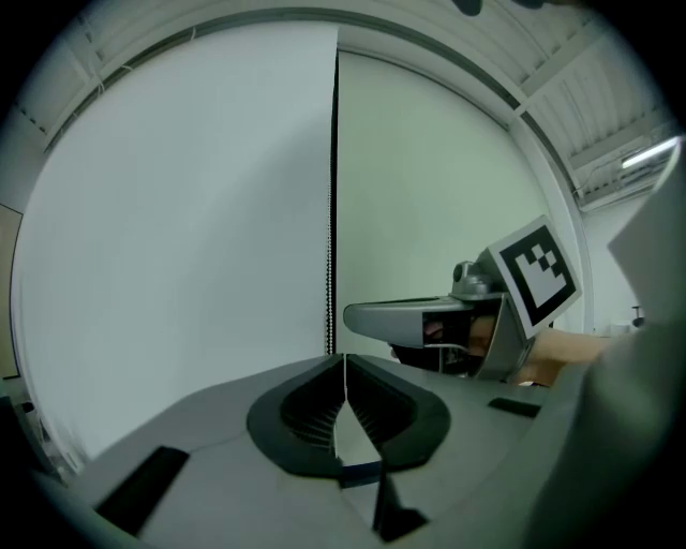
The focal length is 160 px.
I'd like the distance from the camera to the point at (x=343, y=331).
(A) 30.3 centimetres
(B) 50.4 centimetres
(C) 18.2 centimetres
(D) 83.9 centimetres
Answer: (A)
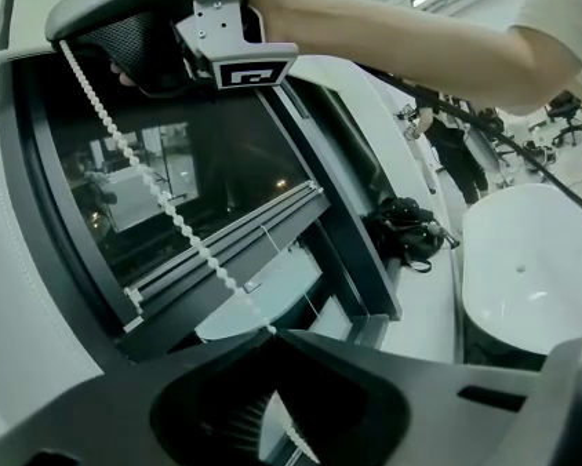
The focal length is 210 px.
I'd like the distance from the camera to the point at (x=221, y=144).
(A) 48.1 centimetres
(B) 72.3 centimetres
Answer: (A)
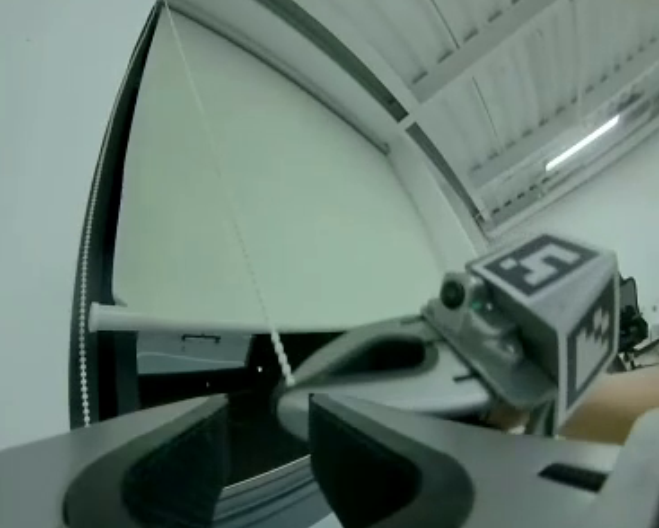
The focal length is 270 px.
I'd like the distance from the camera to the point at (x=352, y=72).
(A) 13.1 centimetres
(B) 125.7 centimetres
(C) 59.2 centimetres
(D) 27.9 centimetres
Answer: (B)
